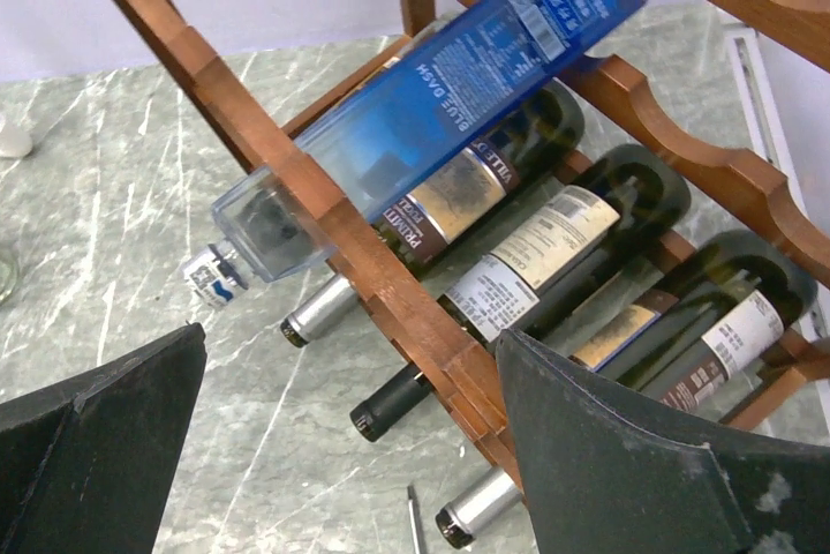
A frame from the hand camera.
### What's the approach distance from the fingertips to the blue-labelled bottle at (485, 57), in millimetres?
186mm

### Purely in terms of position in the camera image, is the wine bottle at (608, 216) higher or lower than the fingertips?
Higher

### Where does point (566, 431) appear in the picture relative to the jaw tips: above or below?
Below

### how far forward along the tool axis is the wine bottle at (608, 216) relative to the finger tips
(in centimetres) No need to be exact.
17cm

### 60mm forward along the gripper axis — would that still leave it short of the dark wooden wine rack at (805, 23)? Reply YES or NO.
YES

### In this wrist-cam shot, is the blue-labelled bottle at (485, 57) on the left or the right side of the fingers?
Right

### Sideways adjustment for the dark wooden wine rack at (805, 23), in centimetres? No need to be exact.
19cm right

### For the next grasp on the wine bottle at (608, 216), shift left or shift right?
Right

